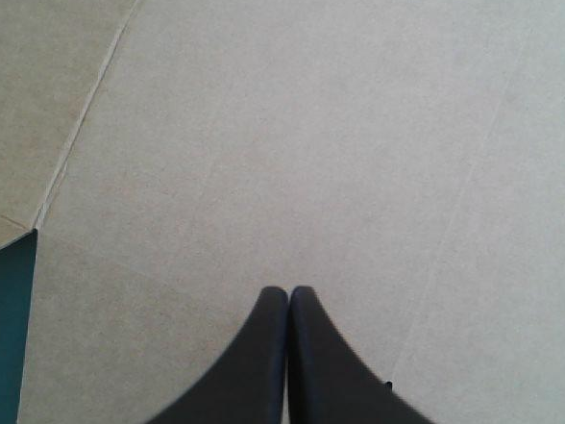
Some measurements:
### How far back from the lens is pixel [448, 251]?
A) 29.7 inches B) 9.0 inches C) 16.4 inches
B)

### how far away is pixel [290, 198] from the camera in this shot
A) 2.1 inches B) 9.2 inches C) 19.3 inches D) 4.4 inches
B)

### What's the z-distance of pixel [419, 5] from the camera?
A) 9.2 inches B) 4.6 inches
A)

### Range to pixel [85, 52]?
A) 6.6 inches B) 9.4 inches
B)

